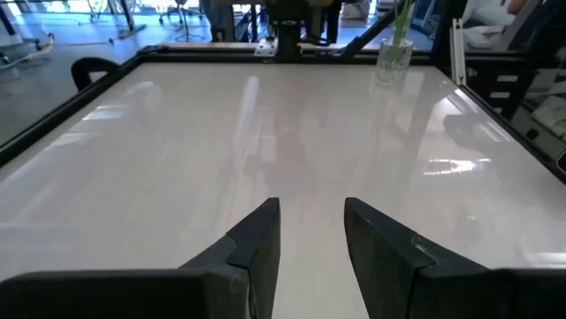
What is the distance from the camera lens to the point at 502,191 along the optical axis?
34.1 centimetres

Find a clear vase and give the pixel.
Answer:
[394, 58]

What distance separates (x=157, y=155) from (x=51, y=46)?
4.58 m

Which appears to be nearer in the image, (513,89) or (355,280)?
(355,280)

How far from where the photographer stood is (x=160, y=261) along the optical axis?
0.27 metres

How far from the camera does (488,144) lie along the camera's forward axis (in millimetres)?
420

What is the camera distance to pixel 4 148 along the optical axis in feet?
1.25

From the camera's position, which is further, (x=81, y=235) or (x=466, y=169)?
(x=466, y=169)

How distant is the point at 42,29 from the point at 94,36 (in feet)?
2.54

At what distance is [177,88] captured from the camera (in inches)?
23.00

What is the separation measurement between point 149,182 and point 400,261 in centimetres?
34.7

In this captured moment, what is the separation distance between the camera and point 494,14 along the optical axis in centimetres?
203.6

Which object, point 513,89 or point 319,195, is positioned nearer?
point 319,195

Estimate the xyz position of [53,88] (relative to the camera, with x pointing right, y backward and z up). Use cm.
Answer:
(-227.1, -277.0, 72.2)

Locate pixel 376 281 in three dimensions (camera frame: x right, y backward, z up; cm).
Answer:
(2.5, -7.7, -3.2)

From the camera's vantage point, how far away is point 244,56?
693mm

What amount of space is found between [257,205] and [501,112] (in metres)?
0.74

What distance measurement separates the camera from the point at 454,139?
433 millimetres
